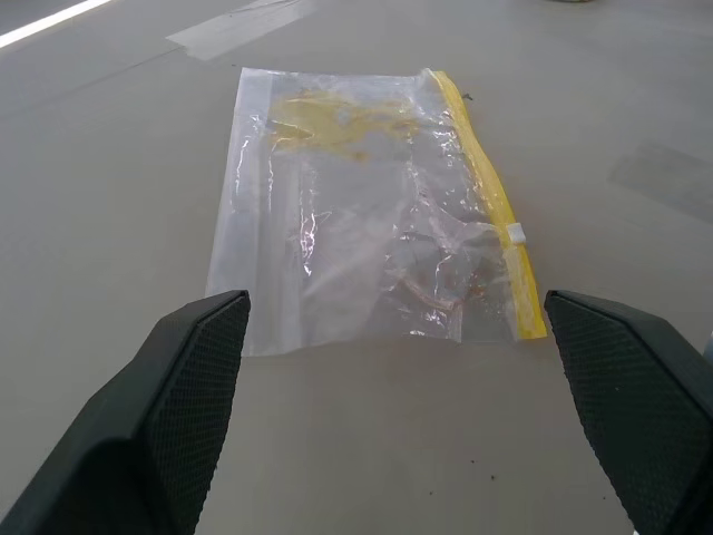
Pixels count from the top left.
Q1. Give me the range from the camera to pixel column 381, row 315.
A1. 17.1 cm.

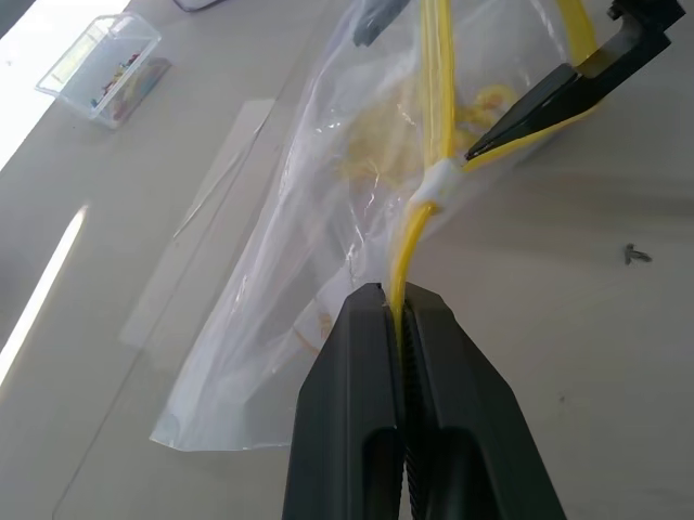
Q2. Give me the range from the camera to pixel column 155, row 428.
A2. 19.8 cm.

